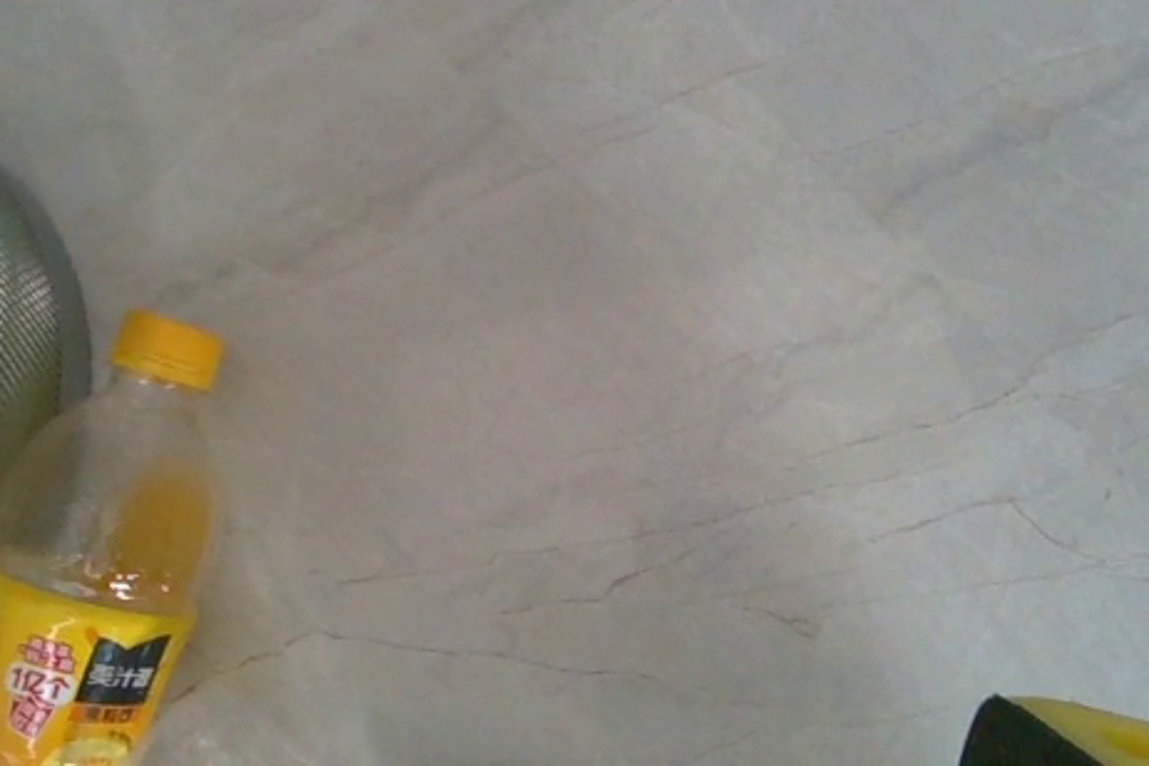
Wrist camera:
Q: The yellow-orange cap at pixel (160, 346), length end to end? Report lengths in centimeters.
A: Approximately 2.9 cm.
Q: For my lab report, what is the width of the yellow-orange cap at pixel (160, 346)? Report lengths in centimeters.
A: That'd be about 1.7 cm.
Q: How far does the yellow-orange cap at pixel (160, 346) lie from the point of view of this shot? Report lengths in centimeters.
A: Roughly 27.8 cm.
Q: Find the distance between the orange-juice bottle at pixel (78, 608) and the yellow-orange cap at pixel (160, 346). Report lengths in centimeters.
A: They're about 7.4 cm apart.
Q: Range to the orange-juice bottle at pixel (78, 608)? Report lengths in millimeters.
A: I'd say 257 mm.
